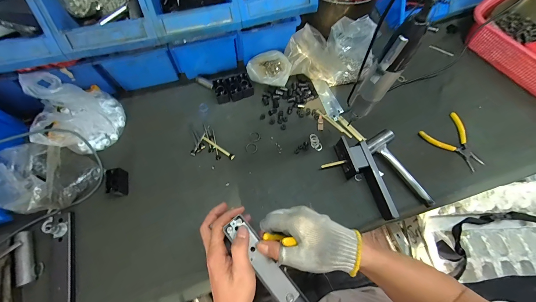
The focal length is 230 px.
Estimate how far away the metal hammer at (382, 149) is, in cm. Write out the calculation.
Opposite edges: (382, 130), (428, 207)
Real size parallel to the image plane ≈ 19.1 cm
Size in the image = √((428 - 382)² + (207 - 130)²) = 90 px
Depth = focal length · real size / size in the image = 230 · 19.1 / 90 = 48.8 cm
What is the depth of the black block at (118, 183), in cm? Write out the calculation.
Opposite edges: (117, 167), (117, 196)
Real size parallel to the image plane ≈ 5.9 cm
Size in the image = 196 - 167 = 29 px
Depth = focal length · real size / size in the image = 230 · 5.9 / 29 = 46.8 cm
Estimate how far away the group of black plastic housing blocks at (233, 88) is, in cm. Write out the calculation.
Opposite edges: (214, 93), (251, 84)
Real size parallel to the image plane ≈ 9.3 cm
Size in the image = √((251 - 214)² + (93 - 84)²) = 38 px
Depth = focal length · real size / size in the image = 230 · 9.3 / 38 = 56.3 cm
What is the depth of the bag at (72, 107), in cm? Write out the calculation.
Opposite edges: (22, 90), (125, 116)
Real size parallel to the image plane ≈ 21.4 cm
Size in the image = √((125 - 22)² + (116 - 90)²) = 106 px
Depth = focal length · real size / size in the image = 230 · 21.4 / 106 = 46.4 cm
